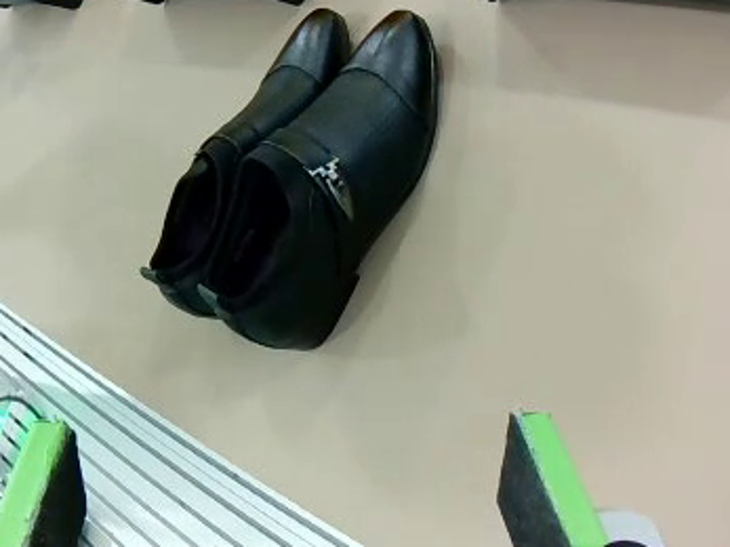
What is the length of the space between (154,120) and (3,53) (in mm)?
449

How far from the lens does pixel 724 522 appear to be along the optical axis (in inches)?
15.04

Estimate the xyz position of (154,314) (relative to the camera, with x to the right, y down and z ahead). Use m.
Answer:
(-0.190, 0.038, 0.674)

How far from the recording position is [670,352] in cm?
42.8

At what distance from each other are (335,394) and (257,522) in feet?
0.82

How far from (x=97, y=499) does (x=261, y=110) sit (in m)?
0.54

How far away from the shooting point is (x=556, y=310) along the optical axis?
474 millimetres

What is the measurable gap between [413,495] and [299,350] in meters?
0.14

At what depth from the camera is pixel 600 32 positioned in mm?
502

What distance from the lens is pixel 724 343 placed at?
41.1 centimetres

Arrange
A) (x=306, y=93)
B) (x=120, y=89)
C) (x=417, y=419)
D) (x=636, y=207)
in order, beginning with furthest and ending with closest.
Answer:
(x=120, y=89)
(x=306, y=93)
(x=417, y=419)
(x=636, y=207)

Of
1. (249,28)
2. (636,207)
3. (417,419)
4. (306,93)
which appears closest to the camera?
(636,207)

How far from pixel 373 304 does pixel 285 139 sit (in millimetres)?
134

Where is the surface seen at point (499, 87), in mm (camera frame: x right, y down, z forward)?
(99, -133, 537)

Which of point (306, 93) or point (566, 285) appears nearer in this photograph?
point (566, 285)

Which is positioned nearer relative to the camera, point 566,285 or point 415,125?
point 566,285

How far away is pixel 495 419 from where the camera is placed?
0.48m

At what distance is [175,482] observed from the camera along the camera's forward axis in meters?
0.79

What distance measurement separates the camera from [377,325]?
0.54m

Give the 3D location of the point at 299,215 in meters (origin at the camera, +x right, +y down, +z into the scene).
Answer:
(-0.043, -0.038, 0.499)

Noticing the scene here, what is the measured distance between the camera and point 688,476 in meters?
0.40

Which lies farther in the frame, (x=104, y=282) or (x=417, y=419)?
(x=104, y=282)

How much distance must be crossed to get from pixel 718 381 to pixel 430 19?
35.5 centimetres
